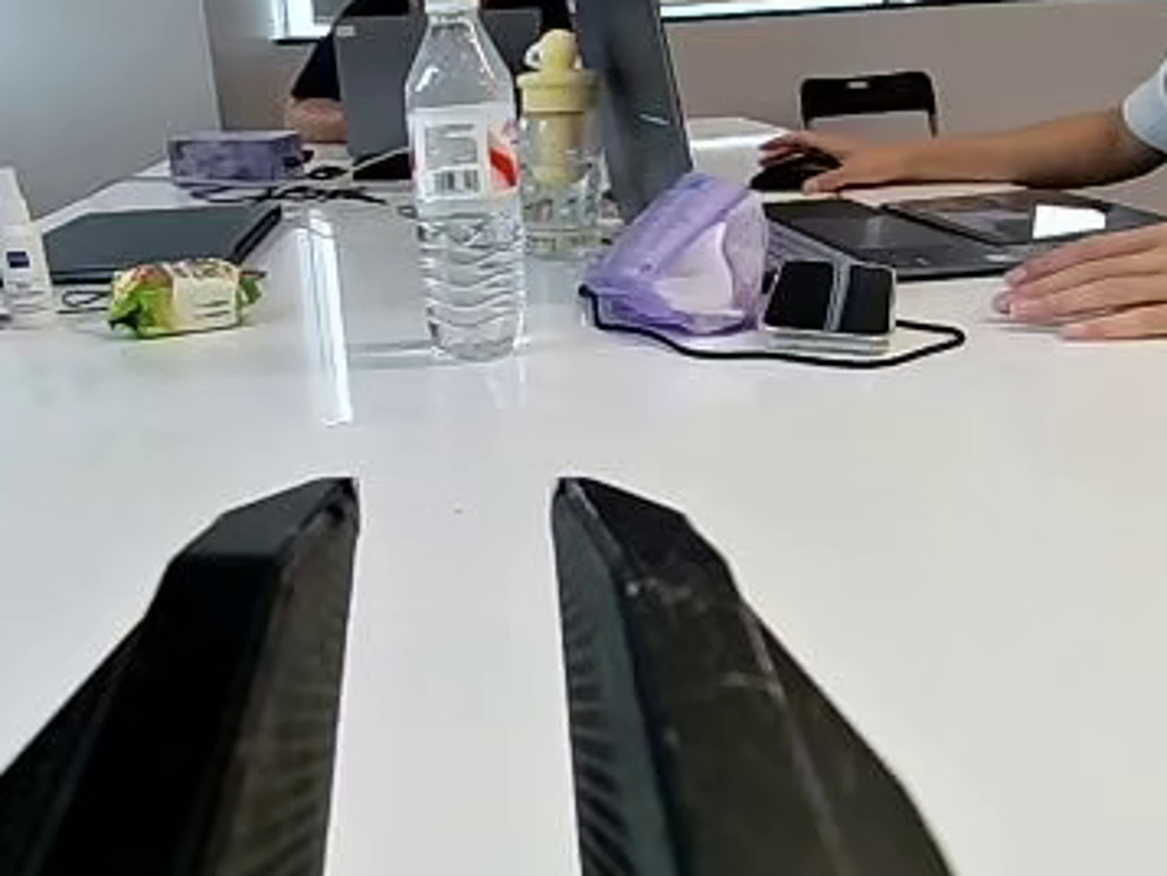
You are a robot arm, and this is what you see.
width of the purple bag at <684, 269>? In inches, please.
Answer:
around 3.9 in
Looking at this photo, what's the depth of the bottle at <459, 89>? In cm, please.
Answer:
around 55.3 cm
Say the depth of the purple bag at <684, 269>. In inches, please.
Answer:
around 24.8 in
